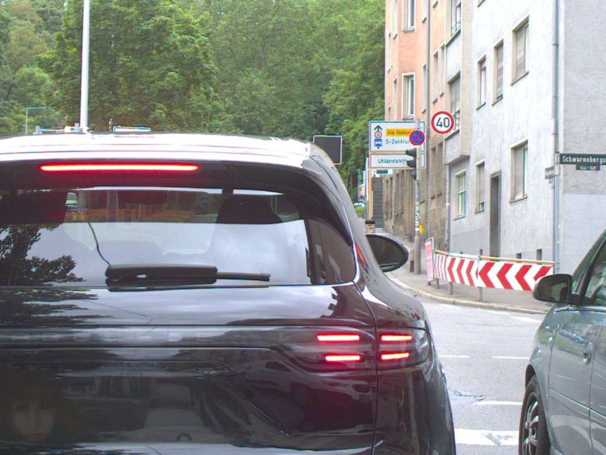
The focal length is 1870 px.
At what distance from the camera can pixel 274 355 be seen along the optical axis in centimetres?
491

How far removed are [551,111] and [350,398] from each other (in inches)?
1392

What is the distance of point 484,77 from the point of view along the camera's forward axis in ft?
165

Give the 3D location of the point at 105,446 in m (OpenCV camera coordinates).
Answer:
(-0.51, 0.57, 4.84)

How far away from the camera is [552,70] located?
131 feet

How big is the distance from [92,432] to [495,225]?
43679mm

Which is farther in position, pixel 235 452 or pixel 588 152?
pixel 588 152

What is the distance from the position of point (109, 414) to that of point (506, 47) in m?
42.7

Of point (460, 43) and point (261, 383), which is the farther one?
point (460, 43)

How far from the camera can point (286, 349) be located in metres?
4.94

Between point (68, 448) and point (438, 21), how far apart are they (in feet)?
193

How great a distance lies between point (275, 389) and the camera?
4.85 meters

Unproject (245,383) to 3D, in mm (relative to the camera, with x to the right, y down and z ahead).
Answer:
(-152, 409, 4927)

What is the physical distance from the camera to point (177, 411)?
486cm

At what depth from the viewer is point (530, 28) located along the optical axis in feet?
141

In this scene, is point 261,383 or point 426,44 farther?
point 426,44

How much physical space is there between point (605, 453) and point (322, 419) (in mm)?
3249

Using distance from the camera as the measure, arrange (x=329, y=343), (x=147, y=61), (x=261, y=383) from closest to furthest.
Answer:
(x=261, y=383) < (x=329, y=343) < (x=147, y=61)

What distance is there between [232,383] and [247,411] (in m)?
0.10

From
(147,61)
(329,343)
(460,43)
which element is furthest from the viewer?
(147,61)

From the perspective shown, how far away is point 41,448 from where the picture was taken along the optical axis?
4.89 meters

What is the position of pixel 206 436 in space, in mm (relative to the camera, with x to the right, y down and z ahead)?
(-255, 547, 4911)

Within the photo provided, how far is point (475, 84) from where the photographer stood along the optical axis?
174 feet
